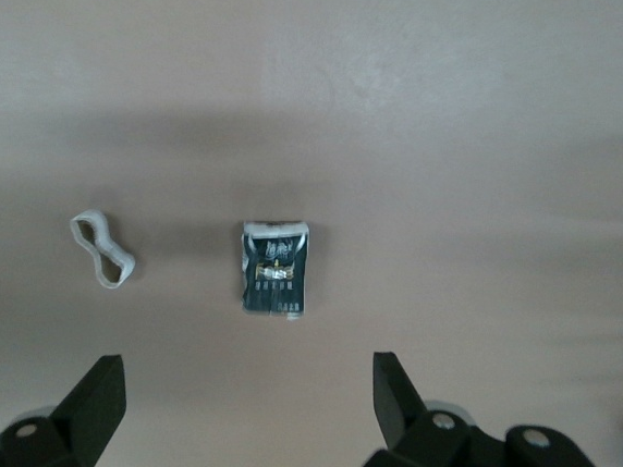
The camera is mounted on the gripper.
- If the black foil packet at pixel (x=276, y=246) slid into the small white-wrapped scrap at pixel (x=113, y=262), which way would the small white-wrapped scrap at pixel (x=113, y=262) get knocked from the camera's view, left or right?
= left
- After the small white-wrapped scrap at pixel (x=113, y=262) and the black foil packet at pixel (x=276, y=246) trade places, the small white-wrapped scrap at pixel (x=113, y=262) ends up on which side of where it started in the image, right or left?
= right
